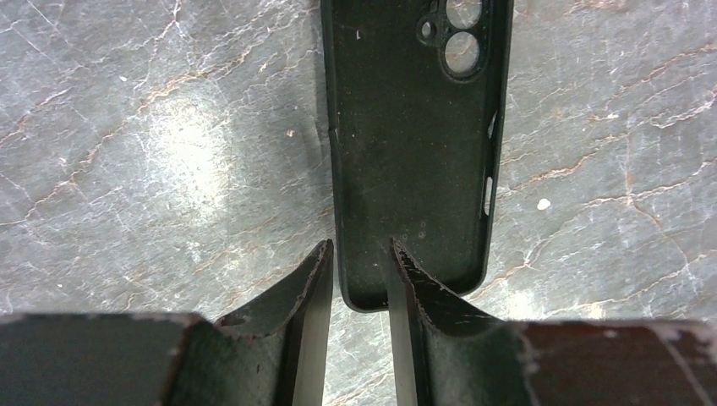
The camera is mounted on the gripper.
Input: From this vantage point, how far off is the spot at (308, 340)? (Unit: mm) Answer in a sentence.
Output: The spot at (308, 340) sits about 77 mm away.
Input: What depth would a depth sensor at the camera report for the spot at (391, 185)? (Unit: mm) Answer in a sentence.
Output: I'd say 168 mm.
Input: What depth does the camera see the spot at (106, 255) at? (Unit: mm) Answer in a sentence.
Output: That's 153 mm.
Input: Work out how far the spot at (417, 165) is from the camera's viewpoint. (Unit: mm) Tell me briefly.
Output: 168 mm or so.
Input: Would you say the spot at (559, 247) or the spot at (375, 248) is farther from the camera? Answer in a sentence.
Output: My answer is the spot at (559, 247).
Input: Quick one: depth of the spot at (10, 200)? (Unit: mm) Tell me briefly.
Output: Roughly 138 mm.
